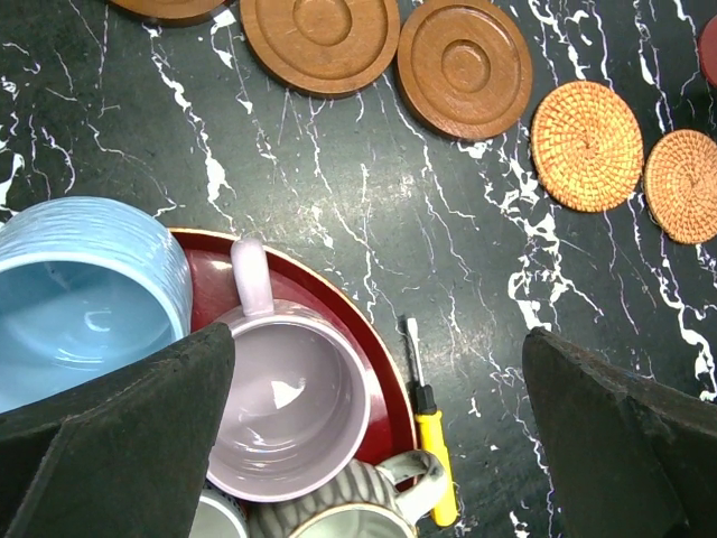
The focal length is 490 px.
Q1. If you compare how far the light blue cup @ (67, 303) and the red tray @ (299, 286) are from the gripper's fingertips, which one is farther?
A: the red tray
B: the light blue cup
A1. B

Q2. To line up sideways with the mauve mug @ (292, 428), should the gripper move to the left or to the right?
A: left
B: right
A2. A

Q3. For reaching the red tray @ (299, 286), does the mauve mug @ (292, 428) go up or down in the picture?
A: up
B: down
A3. A

